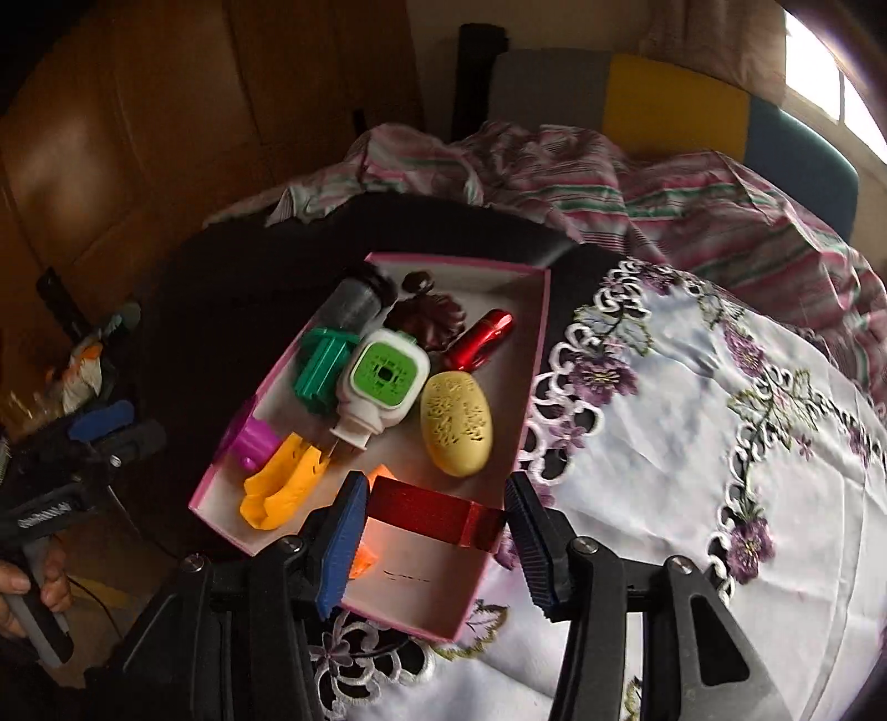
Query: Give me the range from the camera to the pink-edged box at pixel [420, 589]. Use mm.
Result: 167
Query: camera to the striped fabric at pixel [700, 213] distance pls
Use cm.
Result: 40.5
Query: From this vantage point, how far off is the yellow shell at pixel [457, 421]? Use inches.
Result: 7.9
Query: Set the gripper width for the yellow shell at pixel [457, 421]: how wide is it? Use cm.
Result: 4.4
